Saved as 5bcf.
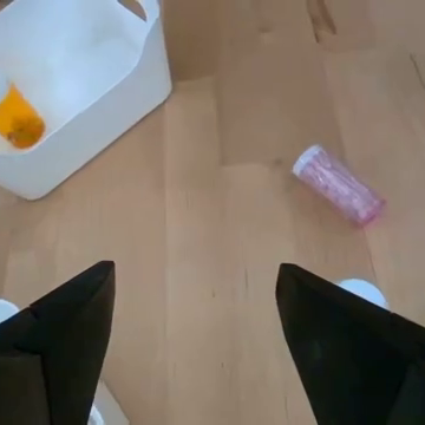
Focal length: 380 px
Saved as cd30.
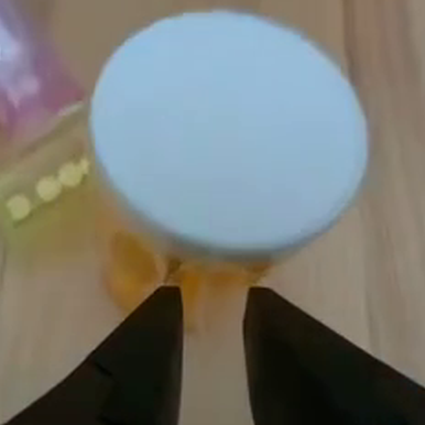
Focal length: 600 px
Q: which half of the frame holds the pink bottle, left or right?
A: left
